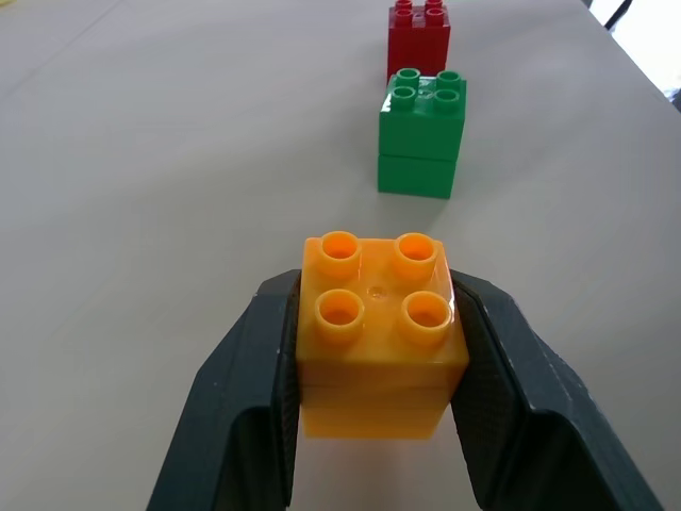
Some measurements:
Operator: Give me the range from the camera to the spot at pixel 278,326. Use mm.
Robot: Somewhere near 71 millimetres.
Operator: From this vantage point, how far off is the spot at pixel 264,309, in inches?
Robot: Roughly 2.9 inches from the viewpoint.
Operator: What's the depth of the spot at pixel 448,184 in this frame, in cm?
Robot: Depth: 17.4 centimetres.
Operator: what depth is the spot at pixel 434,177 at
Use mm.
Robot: That's 173 millimetres.
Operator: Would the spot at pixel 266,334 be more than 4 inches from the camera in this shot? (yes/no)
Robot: no
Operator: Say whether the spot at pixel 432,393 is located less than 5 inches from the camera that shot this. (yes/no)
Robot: yes
